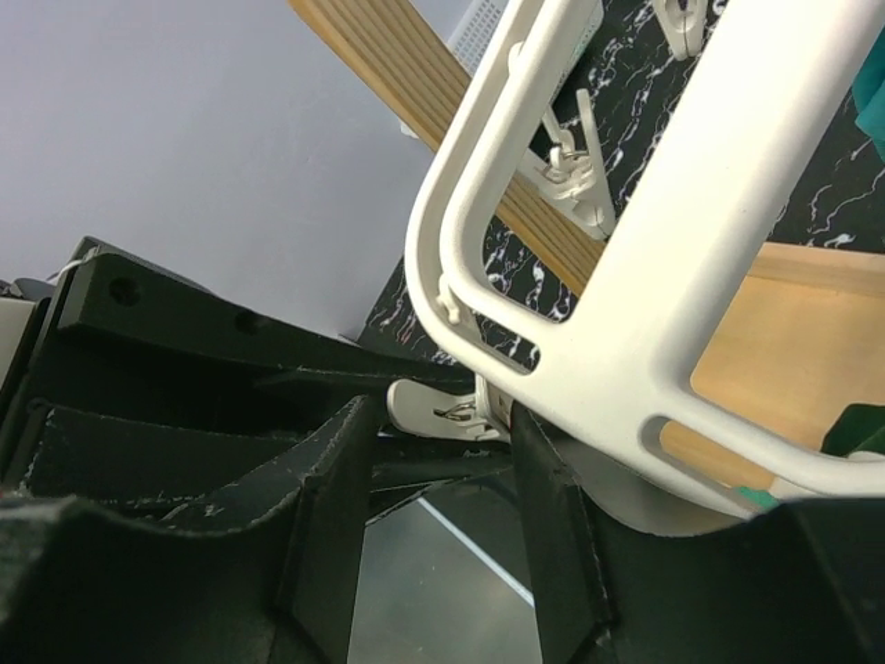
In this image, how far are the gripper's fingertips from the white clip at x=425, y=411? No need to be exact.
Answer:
Roughly 1 cm.
